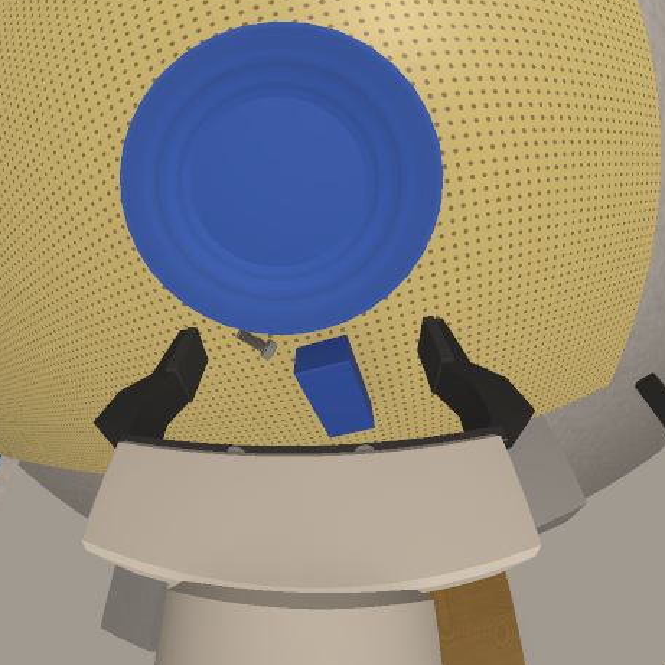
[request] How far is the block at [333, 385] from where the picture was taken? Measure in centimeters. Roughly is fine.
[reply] about 20 cm
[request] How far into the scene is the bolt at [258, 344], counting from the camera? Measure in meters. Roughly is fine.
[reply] about 0.20 m
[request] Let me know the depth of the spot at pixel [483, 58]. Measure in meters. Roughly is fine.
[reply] about 0.10 m
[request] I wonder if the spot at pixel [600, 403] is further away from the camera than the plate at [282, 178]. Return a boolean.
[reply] true
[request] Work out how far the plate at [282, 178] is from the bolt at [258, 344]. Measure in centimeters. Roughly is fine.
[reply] about 11 cm
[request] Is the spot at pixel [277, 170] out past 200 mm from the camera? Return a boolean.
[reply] false
